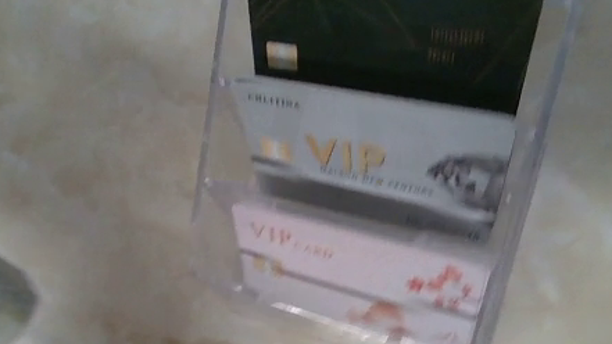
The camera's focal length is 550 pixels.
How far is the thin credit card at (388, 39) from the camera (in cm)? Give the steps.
True size ≈ 8.4 cm
Edges: (252, 30), (530, 49)
Size in the image = √((530 - 252)² + (49 - 30)²) = 279 px
Distance from the camera = focal length × true size / size in the image = 550 × 8.4 / 279 = 16.6 cm
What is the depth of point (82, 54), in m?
0.273
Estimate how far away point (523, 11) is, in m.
0.140
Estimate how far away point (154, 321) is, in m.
0.255
